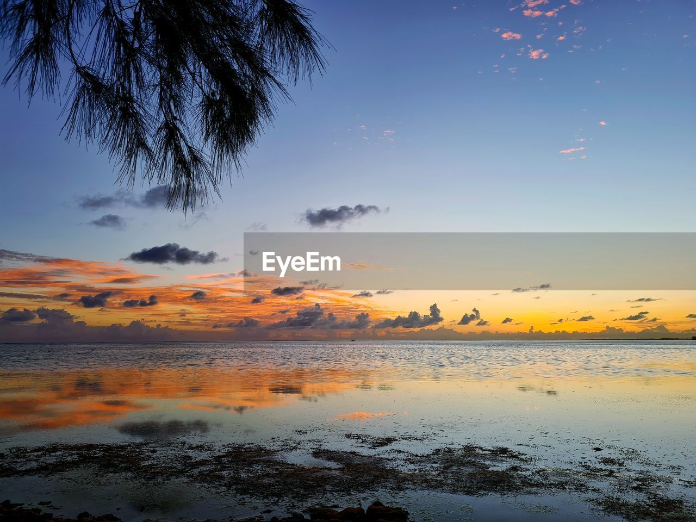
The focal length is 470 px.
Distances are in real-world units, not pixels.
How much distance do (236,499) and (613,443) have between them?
21.7ft

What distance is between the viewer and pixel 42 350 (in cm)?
7081

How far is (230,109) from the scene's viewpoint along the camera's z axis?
425 centimetres

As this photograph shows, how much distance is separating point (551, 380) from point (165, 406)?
1523 cm

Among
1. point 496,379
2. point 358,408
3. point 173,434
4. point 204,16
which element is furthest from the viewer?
point 496,379

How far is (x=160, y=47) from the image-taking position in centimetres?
393

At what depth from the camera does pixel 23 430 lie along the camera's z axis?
30.6 feet

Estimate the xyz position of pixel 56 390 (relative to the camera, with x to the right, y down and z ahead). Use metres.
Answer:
(-10.01, 4.46, 16.17)

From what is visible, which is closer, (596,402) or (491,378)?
(596,402)

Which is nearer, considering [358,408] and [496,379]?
[358,408]

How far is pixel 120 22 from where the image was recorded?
3.86 meters

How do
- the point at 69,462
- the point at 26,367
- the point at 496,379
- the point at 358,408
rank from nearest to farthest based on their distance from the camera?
the point at 69,462 < the point at 358,408 < the point at 496,379 < the point at 26,367

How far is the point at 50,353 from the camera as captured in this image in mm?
59062

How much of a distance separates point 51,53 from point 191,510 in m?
4.59

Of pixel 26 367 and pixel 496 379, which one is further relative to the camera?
pixel 26 367

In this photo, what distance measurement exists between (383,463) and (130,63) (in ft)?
19.5

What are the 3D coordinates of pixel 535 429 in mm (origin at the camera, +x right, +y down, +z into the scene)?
(3747, 3367, 9383)

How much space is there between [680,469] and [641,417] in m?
4.59

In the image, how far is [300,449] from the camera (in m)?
7.73

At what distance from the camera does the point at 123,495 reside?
18.2 ft

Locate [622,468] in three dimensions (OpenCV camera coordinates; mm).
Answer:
(3930, 2974, 6727)

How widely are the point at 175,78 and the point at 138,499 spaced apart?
4618 millimetres

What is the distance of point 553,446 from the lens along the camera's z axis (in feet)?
26.2
